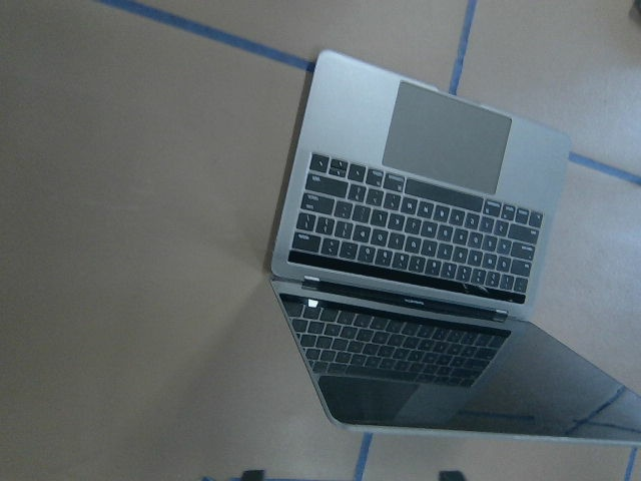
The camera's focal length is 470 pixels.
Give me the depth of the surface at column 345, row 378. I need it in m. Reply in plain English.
From the viewpoint of this photo, the surface at column 345, row 378 is 0.282 m away.
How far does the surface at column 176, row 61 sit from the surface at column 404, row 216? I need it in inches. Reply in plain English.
From the surface at column 404, row 216 to the surface at column 176, row 61 it is 9.8 in.
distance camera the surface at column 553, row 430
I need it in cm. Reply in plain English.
The range from the camera to the surface at column 553, row 430 is 28.6 cm.
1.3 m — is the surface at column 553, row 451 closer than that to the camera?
yes
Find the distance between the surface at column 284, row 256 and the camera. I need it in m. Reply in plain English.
The surface at column 284, row 256 is at a depth of 0.424 m.
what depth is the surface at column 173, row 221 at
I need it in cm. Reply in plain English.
From the viewpoint of this photo, the surface at column 173, row 221 is 39.8 cm away.
